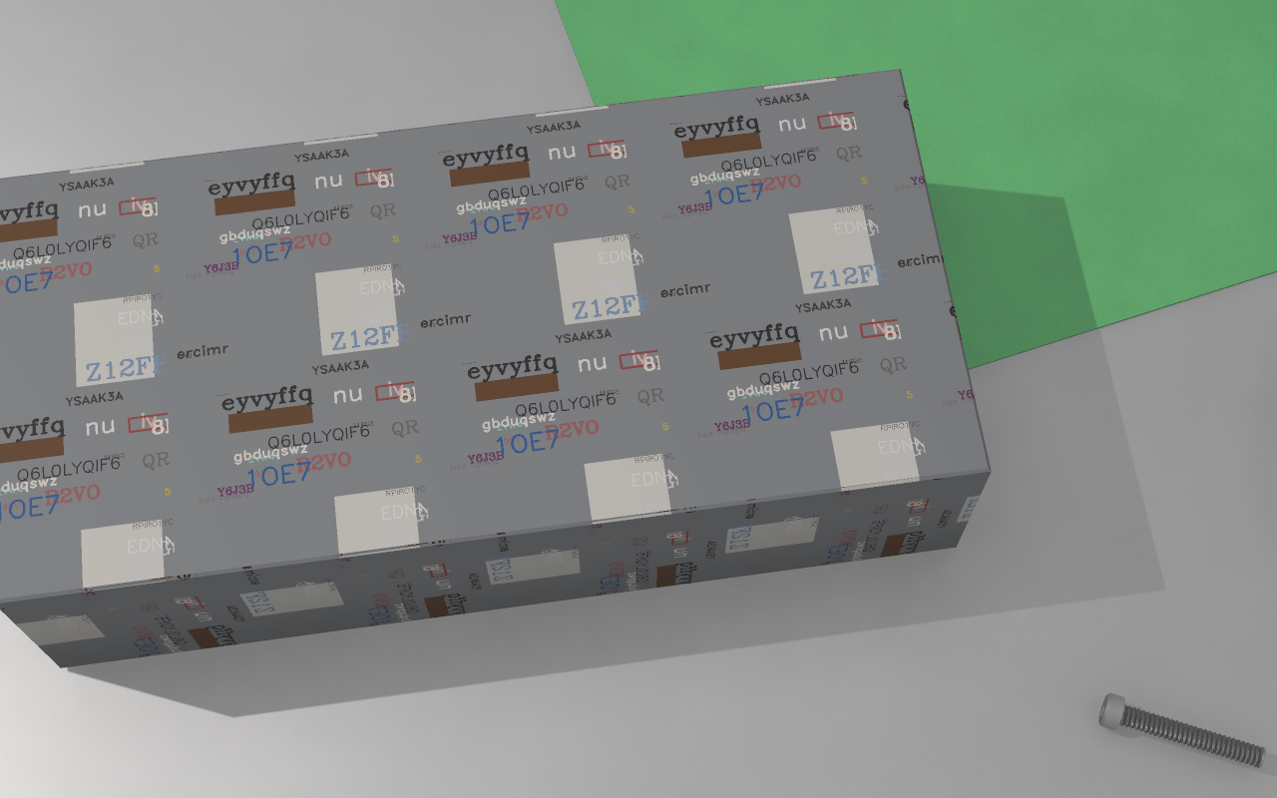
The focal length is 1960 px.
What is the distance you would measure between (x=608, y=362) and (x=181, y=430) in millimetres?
110

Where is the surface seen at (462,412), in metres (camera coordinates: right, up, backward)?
(-0.045, -0.003, -0.499)

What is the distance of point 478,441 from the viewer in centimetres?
49.6

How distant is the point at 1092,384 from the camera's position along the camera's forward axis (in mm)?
570

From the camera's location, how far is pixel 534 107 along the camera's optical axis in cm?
60.6

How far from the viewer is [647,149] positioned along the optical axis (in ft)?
1.735

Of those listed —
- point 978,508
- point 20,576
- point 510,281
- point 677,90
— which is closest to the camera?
point 20,576

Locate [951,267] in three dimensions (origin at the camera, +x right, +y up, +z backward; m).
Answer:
(0.093, 0.039, -0.583)

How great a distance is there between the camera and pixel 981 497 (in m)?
0.556

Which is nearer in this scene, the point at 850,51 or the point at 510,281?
the point at 510,281

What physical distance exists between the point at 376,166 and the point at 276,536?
0.107m

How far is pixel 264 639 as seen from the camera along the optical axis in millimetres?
537

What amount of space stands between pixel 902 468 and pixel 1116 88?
7.12 inches

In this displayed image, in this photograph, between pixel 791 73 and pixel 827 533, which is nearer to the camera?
pixel 827 533

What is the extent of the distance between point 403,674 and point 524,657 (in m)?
0.033

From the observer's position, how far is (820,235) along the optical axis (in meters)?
0.518

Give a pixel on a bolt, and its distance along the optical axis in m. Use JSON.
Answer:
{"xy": [1177, 731], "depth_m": 0.523}

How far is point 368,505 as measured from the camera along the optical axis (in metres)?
0.489
